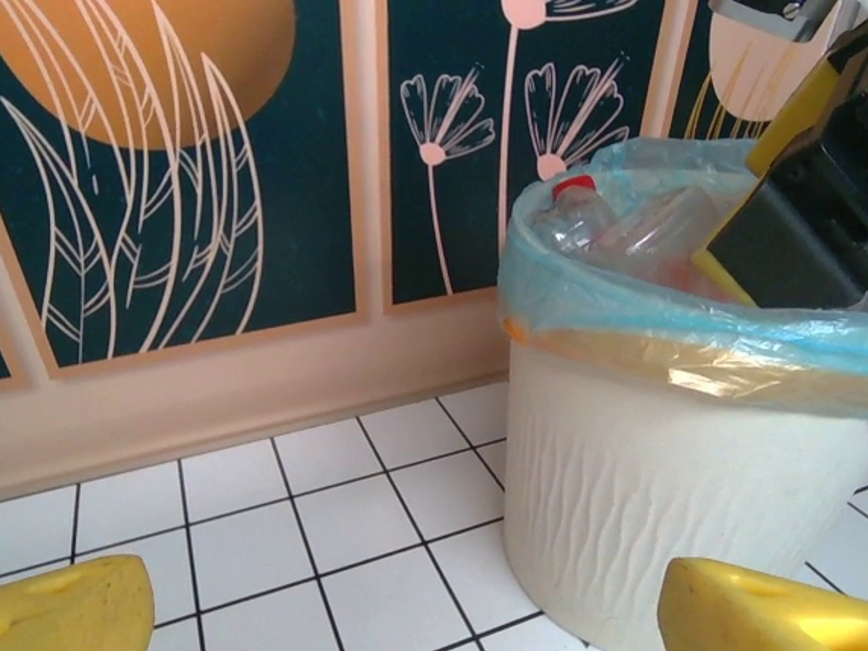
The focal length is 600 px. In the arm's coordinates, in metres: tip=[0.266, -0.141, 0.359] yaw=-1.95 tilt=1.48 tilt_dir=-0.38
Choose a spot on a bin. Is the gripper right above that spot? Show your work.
Bin: at (673, 486)
Where the gripper would land: below the image
Error right in the image ≈ 0.160 m
Error up in the image ≈ 0.201 m
Image right, in the arm's axes = (cos(yaw), sin(yaw)) = (cos(-1.95), sin(-1.95)) = (-0.370, -0.929)
Image up, in the arm's axes = (-sin(yaw), cos(yaw)) = (0.929, -0.370)
Move = error right * image right + error up * image up = 0.160 * (-0.370, -0.929) + 0.201 * (0.929, -0.370) = (0.128, -0.223) m
Goal = tip + move = (0.266, -0.141) + (0.128, -0.223) = (0.394, -0.364) m
Length of the move = sqrt(0.128^2 + (-0.223)^2) = 0.257 m
Lined up (within 0.02 m)? 0.257 >= 0.02, so no
